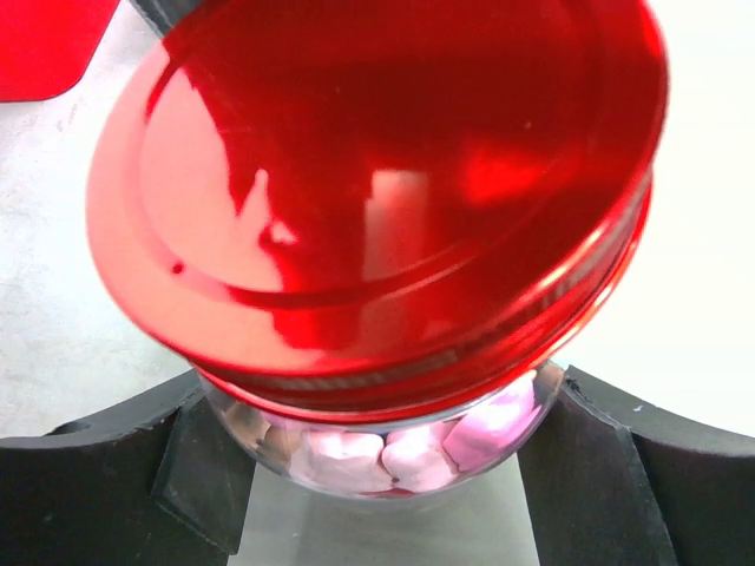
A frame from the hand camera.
Q1. fingers to the red lid at (366, 209) how far
Tell me briefly.
A1. approx 10.4 cm

